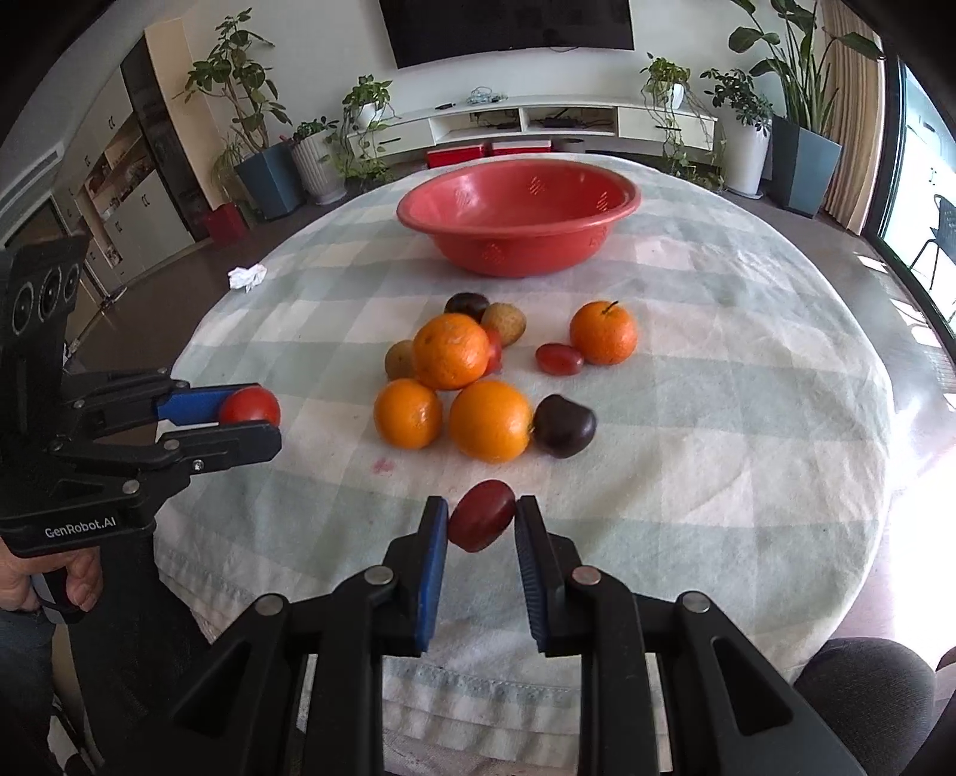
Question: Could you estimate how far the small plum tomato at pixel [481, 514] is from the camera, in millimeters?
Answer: Around 117 mm.

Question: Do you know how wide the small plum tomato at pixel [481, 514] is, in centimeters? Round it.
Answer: Around 2 cm.

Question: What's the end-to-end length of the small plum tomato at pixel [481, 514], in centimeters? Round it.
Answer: Around 3 cm.

